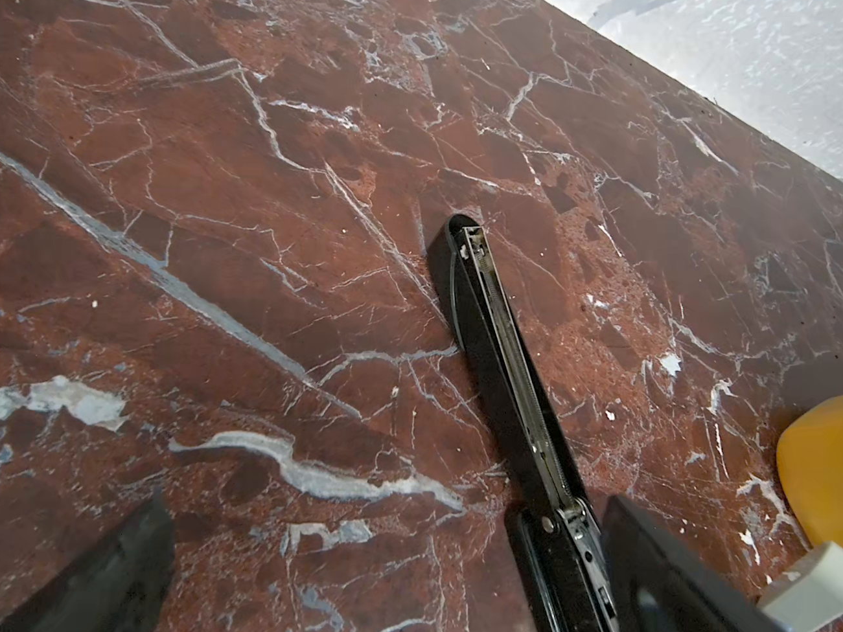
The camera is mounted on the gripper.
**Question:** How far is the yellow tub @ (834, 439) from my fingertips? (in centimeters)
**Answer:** Approx. 33.0 centimetres.

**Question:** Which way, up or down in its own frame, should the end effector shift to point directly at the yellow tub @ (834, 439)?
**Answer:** Down.

